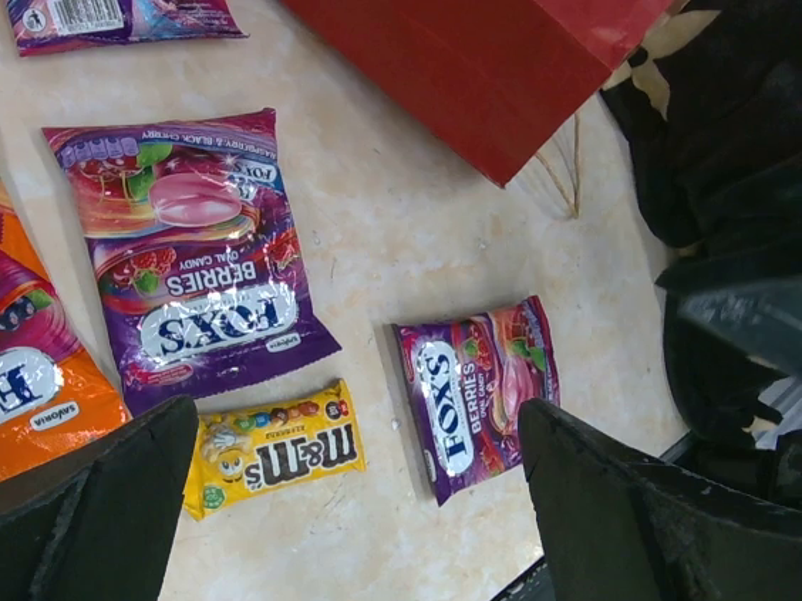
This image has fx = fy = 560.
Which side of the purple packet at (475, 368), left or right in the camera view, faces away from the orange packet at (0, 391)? right
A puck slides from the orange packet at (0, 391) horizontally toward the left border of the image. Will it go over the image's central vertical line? no
